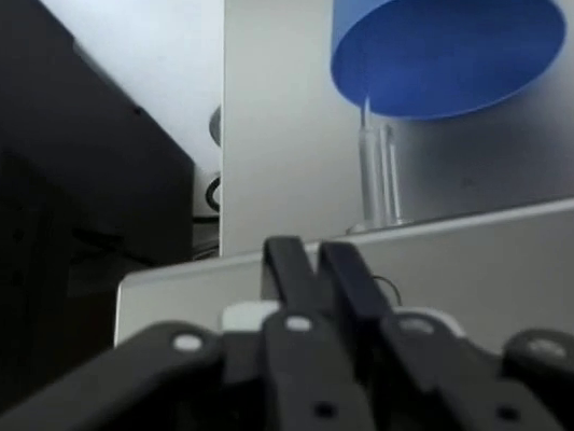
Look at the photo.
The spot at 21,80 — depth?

0.475 m

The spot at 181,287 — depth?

0.274 m

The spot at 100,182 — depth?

0.552 m

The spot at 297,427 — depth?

0.095 m

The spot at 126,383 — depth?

0.107 m

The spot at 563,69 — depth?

0.356 m

